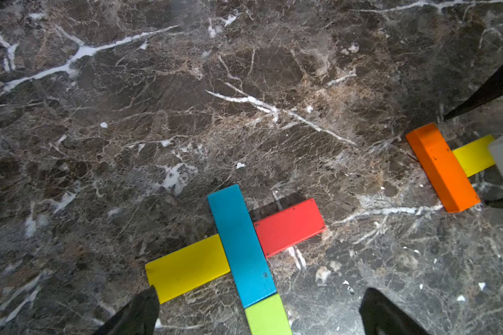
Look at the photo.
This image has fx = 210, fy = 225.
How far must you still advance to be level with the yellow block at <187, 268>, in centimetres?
5.4 centimetres
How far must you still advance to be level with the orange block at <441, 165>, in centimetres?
13.7 centimetres
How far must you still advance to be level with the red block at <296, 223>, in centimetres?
8.5 centimetres
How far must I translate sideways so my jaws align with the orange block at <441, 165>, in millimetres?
194 millimetres right
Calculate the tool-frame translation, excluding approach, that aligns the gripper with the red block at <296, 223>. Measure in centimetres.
3.6 centimetres right, then 2.6 centimetres down
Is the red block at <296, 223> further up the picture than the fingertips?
yes
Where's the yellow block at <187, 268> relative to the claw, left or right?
left
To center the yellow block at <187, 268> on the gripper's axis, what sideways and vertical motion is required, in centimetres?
5.3 centimetres left, then 4.4 centimetres down
